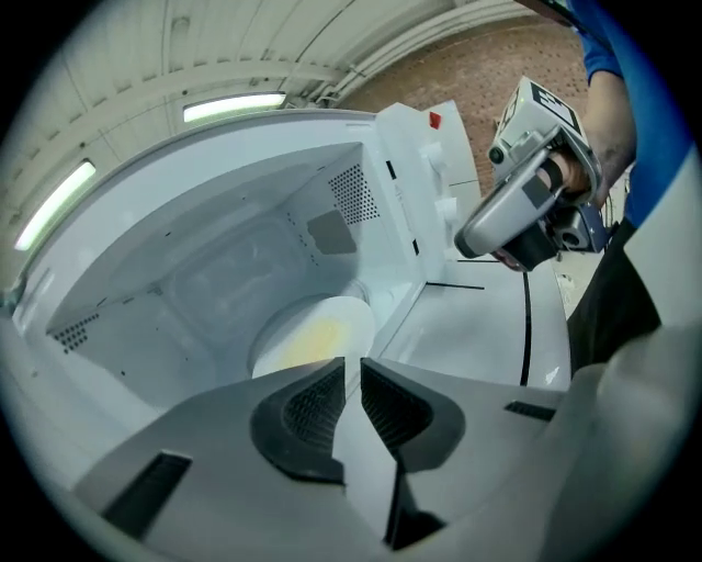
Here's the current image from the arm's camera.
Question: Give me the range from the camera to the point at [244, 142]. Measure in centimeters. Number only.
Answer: 7.0

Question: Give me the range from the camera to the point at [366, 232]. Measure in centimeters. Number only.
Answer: 21.4

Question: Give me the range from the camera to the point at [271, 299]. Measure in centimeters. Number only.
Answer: 33.7

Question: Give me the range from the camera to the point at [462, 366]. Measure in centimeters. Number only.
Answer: 14.2

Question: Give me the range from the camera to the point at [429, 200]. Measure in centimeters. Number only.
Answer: 17.9

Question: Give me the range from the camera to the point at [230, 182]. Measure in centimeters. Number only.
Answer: 8.2

